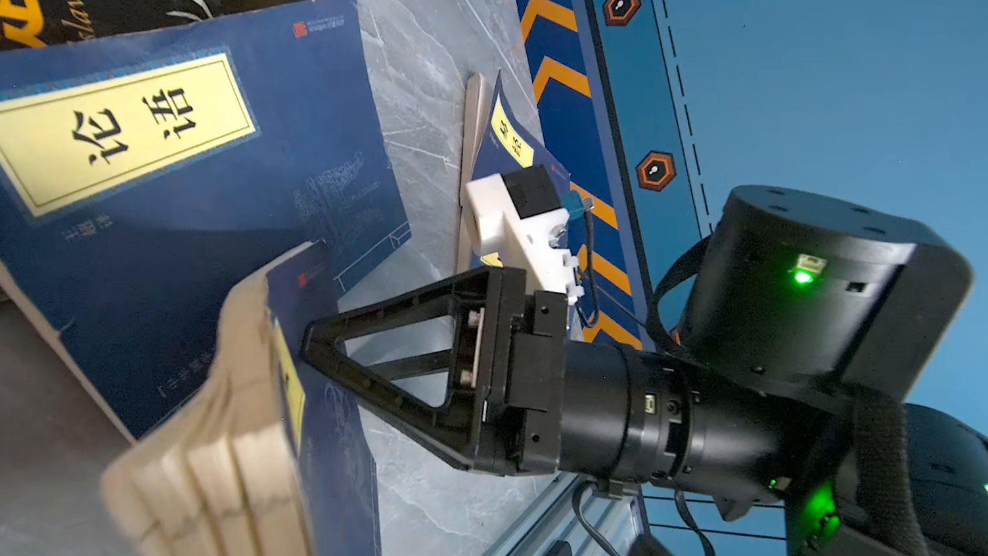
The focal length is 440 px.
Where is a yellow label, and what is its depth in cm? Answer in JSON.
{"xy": [73, 140], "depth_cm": 14.9}
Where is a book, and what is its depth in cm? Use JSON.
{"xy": [131, 165], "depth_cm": 16.2}
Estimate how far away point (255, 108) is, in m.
0.20
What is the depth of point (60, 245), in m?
0.14
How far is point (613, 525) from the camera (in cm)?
52.8
